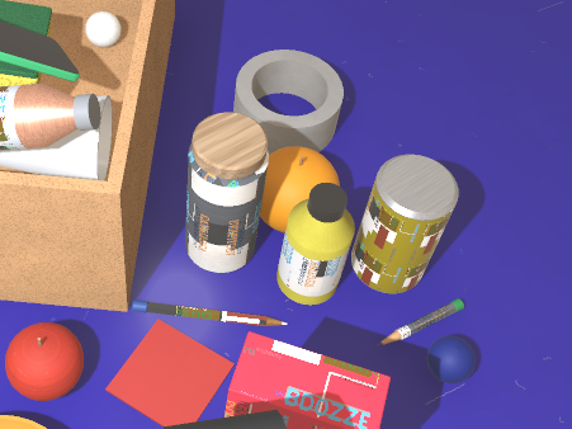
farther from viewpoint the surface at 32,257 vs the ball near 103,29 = ball near 103,29
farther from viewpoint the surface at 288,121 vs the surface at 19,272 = surface at 288,121
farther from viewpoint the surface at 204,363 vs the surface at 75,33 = surface at 75,33
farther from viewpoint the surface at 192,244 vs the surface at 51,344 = surface at 192,244
